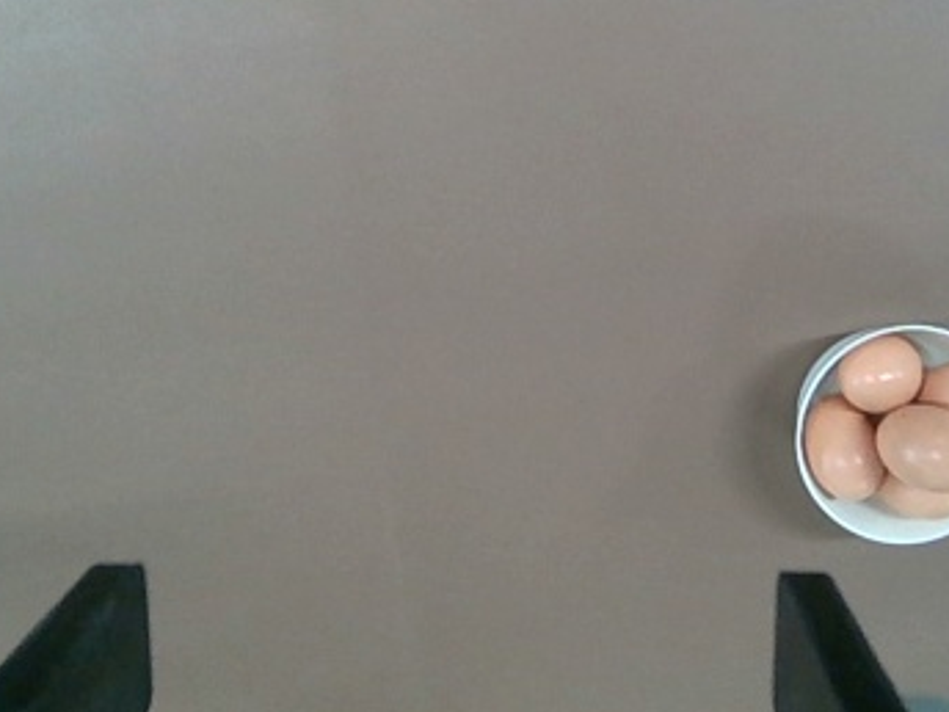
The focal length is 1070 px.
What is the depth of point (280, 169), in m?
0.58
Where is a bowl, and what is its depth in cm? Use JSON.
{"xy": [942, 346], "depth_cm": 57.3}
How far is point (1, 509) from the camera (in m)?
0.61
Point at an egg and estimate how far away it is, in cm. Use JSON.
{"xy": [881, 373], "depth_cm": 55.1}
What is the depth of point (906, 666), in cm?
61.8
